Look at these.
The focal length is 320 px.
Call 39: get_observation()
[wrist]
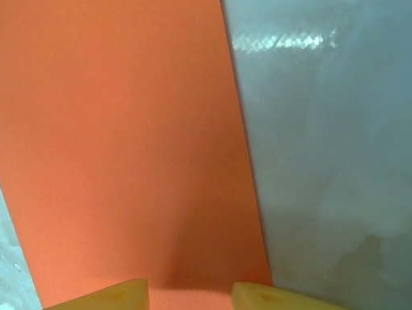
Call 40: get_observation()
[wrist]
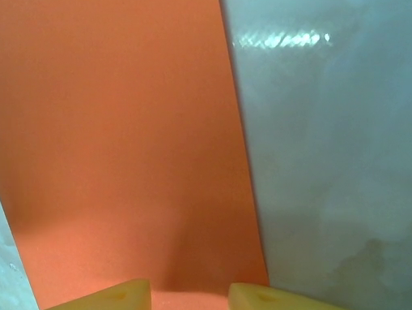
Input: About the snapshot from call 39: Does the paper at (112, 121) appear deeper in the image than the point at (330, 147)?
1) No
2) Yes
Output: 2)
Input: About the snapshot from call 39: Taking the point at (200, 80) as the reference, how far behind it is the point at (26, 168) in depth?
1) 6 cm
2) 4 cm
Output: 2)
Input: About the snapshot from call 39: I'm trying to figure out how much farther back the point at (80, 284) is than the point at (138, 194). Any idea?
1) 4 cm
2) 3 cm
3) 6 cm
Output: 2)
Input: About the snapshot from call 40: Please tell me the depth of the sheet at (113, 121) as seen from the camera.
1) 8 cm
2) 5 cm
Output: 1)
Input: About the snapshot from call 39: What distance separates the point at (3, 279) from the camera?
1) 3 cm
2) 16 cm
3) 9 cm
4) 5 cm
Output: 2)
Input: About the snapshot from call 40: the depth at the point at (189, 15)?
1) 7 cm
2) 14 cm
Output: 1)
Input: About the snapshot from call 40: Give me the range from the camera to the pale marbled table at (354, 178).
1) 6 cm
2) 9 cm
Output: 1)
